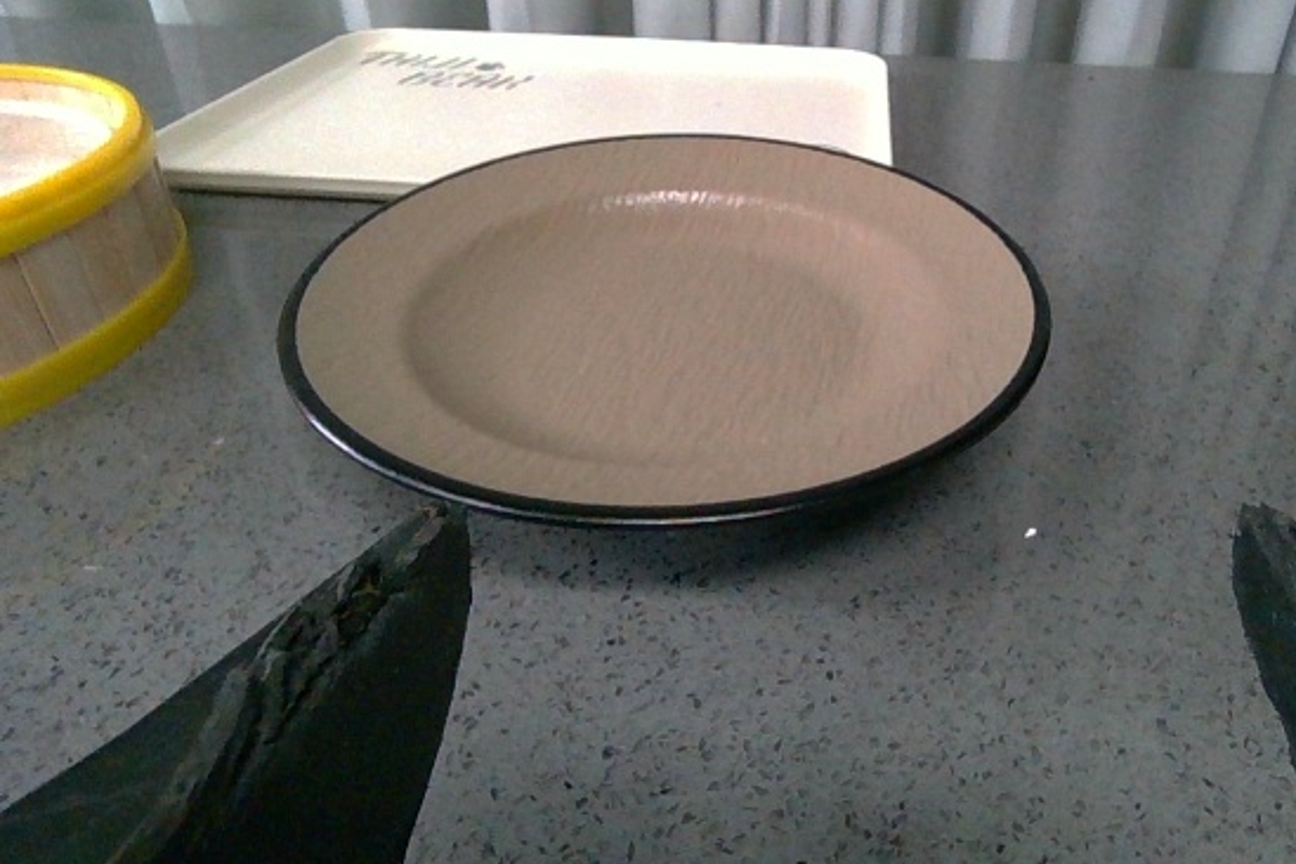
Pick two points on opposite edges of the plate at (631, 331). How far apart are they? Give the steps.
Real size: about 21.2 cm
Edges: (279, 348), (1045, 313)
Size in the image = sqrt((1045 - 279)^2 + (348 - 313)^2) = 767 px
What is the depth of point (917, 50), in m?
0.708
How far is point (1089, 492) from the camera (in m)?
0.277
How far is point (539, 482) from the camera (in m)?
0.208
